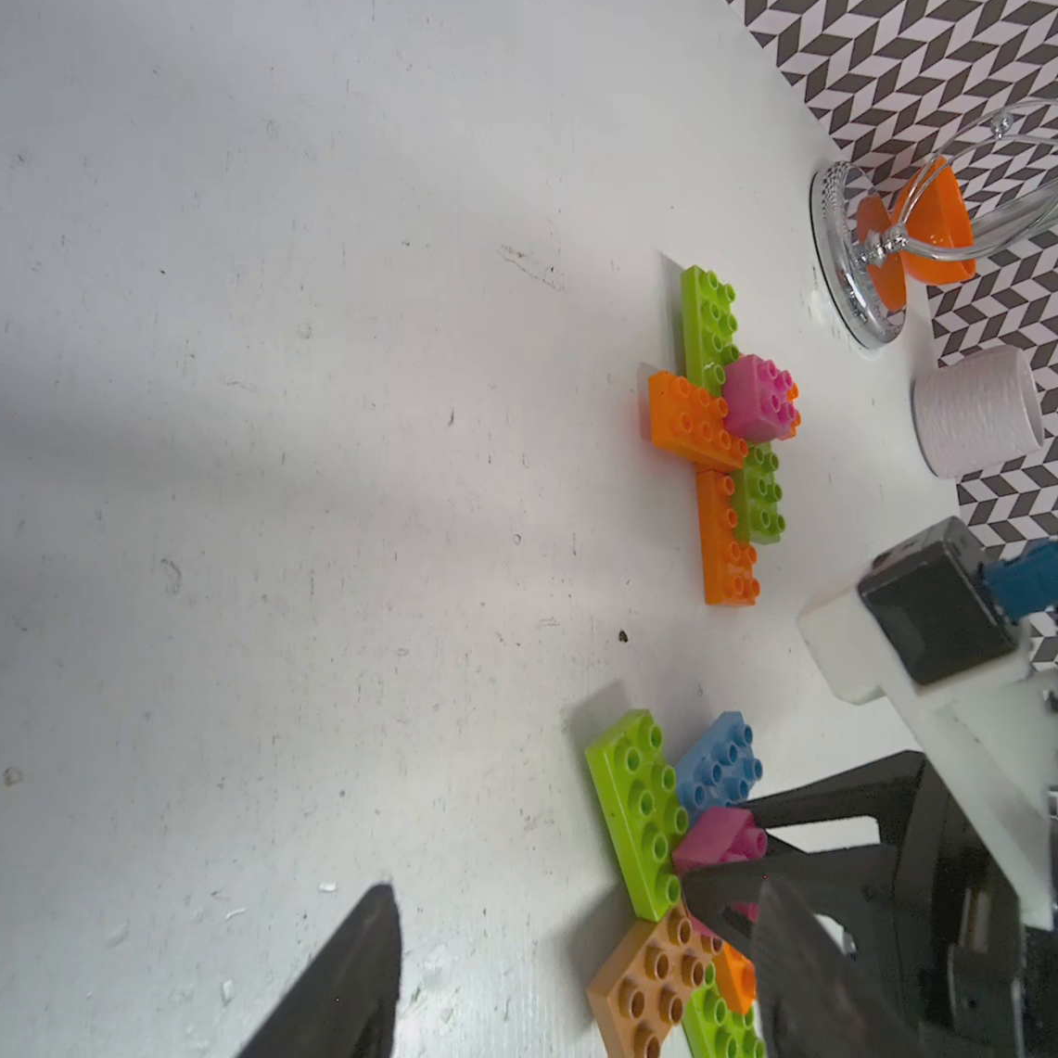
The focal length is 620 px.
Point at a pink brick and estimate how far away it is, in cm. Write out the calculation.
Location: (723, 837)
Edge pixels: (679, 846), (759, 828)
Size in the image = √((759 − 679)² + (846 − 828)²) = 82 px
Actual size ≈ 3.0 cm
Depth = focal length × actual size ÷ size in the image = 620 × 3.0 ÷ 82 = 22.7 cm
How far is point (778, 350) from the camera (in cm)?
41.6
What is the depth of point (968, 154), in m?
0.608
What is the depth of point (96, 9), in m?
0.164
